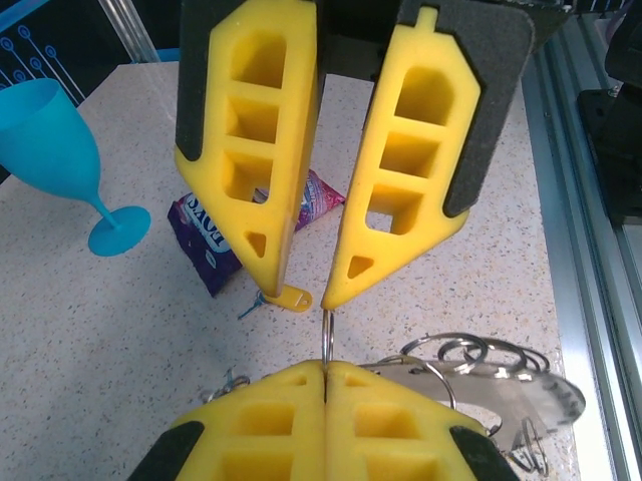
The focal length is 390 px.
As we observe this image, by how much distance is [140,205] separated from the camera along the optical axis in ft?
1.55

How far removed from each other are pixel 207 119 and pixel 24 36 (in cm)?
71.0

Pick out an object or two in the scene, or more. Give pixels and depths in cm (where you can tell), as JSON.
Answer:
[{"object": "keyring", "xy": [471, 353]}, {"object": "blue goblet", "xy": [50, 131], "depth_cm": 32.0}, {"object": "purple packet", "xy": [206, 252], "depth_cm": 38.8}, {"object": "key", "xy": [292, 297], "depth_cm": 35.2}]

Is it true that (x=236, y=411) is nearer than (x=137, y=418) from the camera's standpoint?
Yes

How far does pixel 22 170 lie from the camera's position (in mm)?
335

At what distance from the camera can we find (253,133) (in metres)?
0.09

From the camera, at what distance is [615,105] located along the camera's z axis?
366 mm

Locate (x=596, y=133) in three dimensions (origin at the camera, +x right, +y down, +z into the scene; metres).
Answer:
(0.287, -0.111, 0.402)

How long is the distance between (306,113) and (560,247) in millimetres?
343

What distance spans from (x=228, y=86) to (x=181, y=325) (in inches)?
12.61

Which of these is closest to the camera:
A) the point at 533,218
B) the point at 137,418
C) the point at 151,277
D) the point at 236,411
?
the point at 236,411

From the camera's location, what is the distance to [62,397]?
1.092 ft

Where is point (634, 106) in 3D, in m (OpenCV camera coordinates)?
(0.283, -0.120, 0.349)

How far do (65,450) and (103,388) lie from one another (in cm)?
5.0

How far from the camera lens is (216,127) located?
3.15 inches

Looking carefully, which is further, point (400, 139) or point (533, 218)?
point (533, 218)

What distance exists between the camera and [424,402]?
70 millimetres

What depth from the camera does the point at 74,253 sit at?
1.449ft
